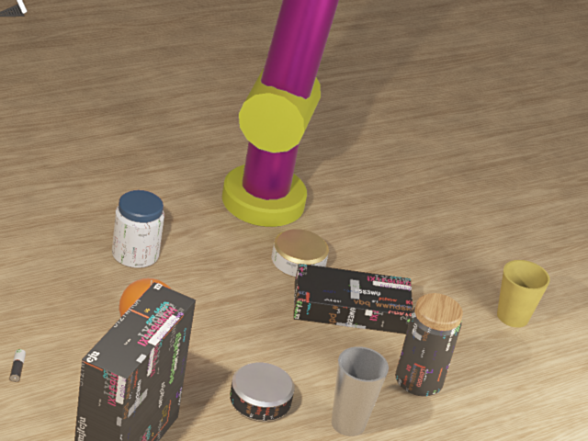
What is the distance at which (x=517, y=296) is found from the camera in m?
2.074

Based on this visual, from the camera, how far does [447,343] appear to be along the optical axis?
6.235 ft

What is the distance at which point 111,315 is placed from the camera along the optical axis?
199.5 centimetres

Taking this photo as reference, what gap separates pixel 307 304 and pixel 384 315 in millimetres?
114

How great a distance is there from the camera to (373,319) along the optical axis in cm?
204.7

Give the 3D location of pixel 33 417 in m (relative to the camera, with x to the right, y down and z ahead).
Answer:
(-0.337, 0.255, 1.813)

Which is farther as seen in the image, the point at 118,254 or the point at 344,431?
the point at 118,254

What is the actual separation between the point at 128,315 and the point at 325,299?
1.405 ft

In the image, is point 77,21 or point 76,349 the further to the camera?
point 77,21

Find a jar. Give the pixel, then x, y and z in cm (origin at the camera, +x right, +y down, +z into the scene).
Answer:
[138, 229], at (-22.7, 1.3, 203.8)

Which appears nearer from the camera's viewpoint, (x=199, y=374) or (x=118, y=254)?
(x=199, y=374)

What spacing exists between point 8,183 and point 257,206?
0.394 m

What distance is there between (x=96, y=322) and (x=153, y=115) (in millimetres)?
555

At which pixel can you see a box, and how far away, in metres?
(137, 370), 1.627 metres

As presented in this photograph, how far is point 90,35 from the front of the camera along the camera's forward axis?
8.563ft

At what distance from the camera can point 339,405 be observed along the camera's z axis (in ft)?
6.070

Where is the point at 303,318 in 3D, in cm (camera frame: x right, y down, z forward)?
(1.4, 14.3, 204.8)

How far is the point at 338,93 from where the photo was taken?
258.5 cm

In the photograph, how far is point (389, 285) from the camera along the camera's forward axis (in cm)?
209.0
